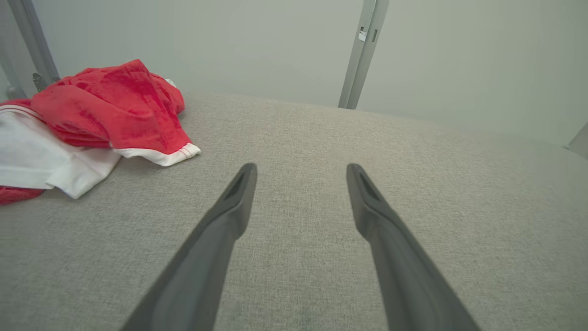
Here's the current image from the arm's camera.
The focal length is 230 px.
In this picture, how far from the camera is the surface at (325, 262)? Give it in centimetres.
18.7
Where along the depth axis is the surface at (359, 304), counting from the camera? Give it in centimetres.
16.7
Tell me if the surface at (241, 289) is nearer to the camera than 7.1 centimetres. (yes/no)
No
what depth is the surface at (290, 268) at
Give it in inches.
7.1
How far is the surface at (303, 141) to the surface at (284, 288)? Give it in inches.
7.8
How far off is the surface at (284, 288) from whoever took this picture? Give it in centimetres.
16.9
